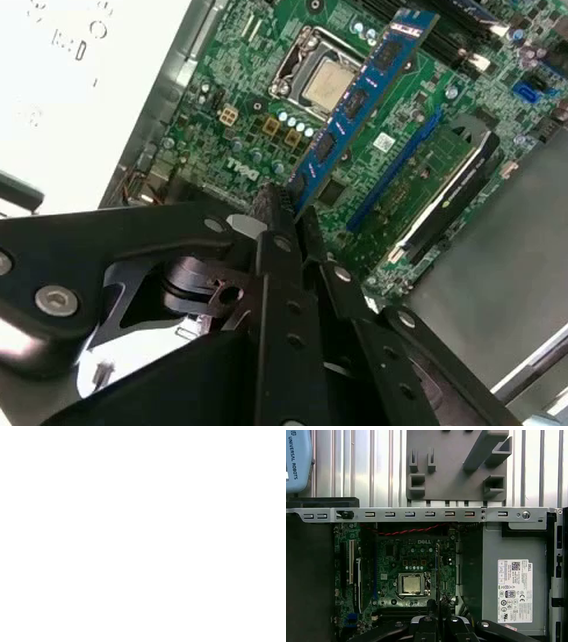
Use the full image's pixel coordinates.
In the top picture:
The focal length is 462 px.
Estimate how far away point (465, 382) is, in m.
0.11
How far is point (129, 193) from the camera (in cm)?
28.7
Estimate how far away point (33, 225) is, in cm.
8.8
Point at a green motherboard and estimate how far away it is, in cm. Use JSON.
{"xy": [229, 113], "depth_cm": 32.0}
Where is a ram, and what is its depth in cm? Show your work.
Location: (370, 83)
Edges: (299, 194), (419, 10)
Span in pixels = √((419 - 299)² + (194 - 10)²) = 220 px
True span ≈ 6.8 cm
Depth = focal length · true span / span in pixels = 462 · 6.8 / 220 = 14.3 cm
